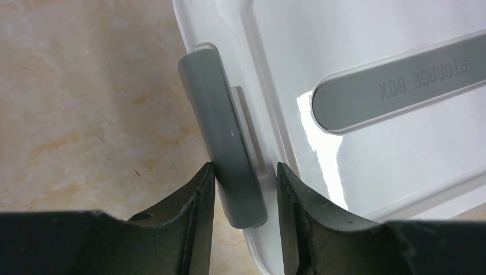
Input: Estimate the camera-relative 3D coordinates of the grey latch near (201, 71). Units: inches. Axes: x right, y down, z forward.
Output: (-0.9, -1.4, 5.1)
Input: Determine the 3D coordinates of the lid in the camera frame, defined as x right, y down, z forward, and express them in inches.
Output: (2.7, -1.5, 6.0)
